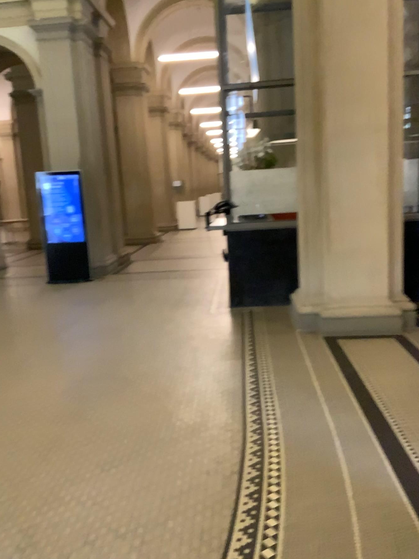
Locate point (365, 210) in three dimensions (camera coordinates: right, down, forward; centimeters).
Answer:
(142, -63, 461)

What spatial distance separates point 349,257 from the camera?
4688mm

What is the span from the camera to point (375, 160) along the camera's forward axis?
4.52 metres

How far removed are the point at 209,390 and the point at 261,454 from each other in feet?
3.05

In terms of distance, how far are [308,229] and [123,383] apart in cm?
225

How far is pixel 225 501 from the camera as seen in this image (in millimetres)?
2318

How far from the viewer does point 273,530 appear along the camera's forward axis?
2113 mm

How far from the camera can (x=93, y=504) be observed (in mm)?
2351

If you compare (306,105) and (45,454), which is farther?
(306,105)

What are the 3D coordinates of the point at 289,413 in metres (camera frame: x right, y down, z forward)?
(0.49, 0.83, 3.14)

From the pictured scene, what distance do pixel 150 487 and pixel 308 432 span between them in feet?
3.17

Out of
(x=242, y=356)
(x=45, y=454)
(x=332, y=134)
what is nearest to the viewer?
(x=45, y=454)

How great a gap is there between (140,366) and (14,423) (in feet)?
3.74

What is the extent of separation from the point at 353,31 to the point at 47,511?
4.26 m

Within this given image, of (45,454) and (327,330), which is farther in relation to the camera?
(327,330)

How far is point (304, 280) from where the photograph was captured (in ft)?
15.9

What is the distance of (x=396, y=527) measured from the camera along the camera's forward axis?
2099mm

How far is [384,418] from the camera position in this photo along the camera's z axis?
3015mm

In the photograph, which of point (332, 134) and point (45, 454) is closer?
point (45, 454)

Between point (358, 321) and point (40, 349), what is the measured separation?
9.61 ft

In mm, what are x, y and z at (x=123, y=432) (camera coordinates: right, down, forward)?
(-505, 904, 3007)

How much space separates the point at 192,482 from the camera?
2471mm

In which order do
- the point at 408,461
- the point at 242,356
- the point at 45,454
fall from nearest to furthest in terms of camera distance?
the point at 408,461
the point at 45,454
the point at 242,356
